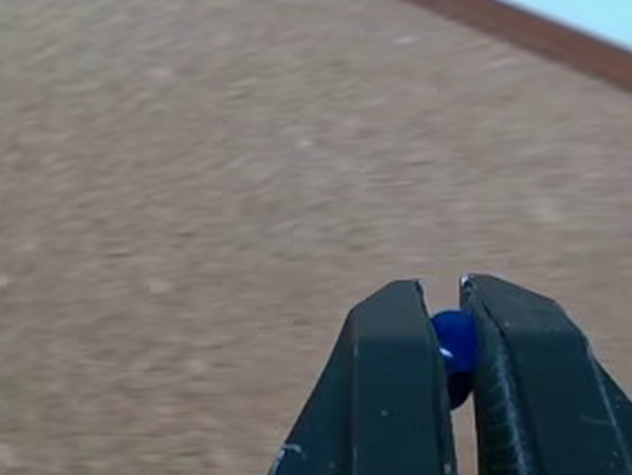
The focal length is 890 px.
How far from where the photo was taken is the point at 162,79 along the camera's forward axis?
0.835 ft

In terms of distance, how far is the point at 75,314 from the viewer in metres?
0.192

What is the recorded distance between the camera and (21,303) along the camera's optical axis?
7.66 inches

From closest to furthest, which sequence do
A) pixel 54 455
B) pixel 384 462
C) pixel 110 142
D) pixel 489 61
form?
pixel 384 462 → pixel 54 455 → pixel 110 142 → pixel 489 61

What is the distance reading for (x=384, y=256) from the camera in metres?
0.204

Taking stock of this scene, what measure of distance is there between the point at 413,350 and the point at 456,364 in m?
0.012

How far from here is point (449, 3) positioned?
28.2 cm

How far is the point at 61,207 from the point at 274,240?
0.053 meters

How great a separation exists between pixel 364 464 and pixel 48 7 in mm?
252

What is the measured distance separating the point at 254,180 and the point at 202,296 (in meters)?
0.040

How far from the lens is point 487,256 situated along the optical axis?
204mm

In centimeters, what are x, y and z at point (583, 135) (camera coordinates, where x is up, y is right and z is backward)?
(2.8, 7.3, -23.6)

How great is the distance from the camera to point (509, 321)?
0.083m

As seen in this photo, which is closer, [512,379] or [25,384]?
[512,379]

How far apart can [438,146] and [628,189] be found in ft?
0.164

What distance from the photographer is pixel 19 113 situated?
0.244m

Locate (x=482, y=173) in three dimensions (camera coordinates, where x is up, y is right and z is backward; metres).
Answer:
(0.016, 0.043, -0.225)

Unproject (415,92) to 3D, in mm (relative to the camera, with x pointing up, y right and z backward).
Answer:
(41, 29, -250)

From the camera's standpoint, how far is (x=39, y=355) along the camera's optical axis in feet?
0.607

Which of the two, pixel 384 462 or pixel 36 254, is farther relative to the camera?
pixel 36 254

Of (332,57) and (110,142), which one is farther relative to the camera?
(332,57)

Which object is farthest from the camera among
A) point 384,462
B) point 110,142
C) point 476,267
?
point 110,142
